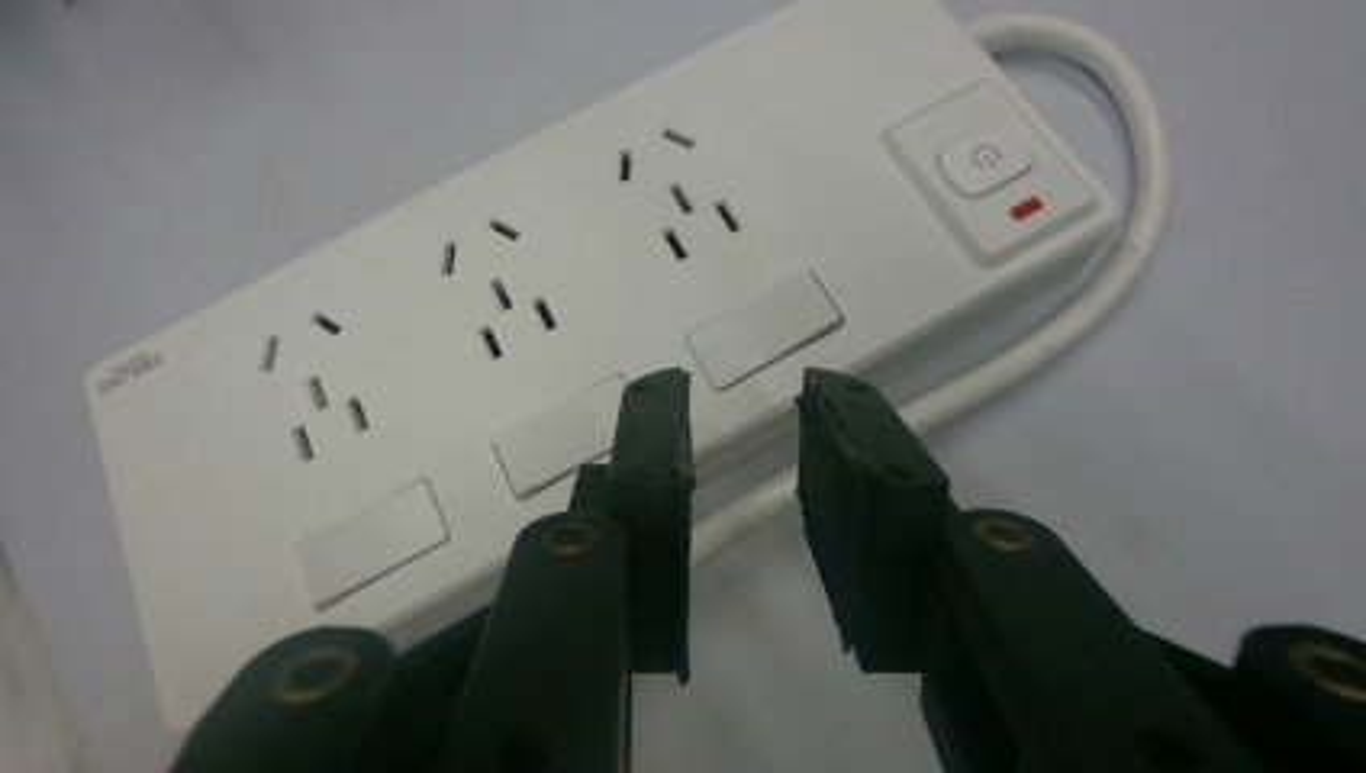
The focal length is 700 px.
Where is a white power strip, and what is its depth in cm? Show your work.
Pixel: (790, 210)
Endpoints: (131, 569), (1021, 101)
Size in pixels = √((1021 − 131)² + (569 − 101)²) = 1006 px
Real size ≈ 20.9 cm
Depth = focal length × real size ÷ size in pixels = 700 × 20.9 ÷ 1006 = 14.5 cm
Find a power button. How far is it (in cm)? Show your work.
Pixel: (984, 159)
Endpoints: (947, 178), (1022, 141)
Size in pixels = √((1022 − 947)² + (178 − 141)²) = 84 px
Real size ≈ 1.8 cm
Depth = focal length × real size ÷ size in pixels = 700 × 1.8 ÷ 84 = 15.0 cm
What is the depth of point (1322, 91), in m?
0.169
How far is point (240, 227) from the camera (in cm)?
19.5
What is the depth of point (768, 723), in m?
0.143
